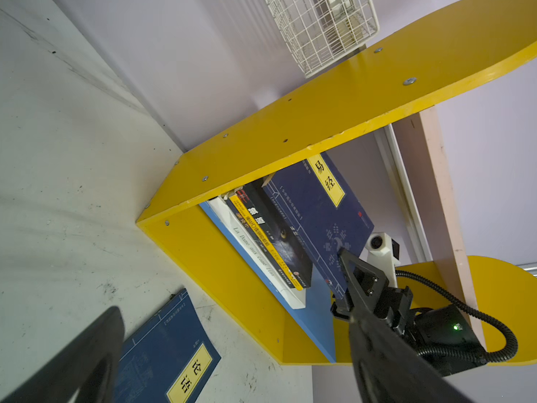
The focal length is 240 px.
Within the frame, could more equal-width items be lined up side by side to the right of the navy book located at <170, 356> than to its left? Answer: yes
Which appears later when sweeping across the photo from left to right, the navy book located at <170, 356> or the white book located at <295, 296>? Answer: the white book
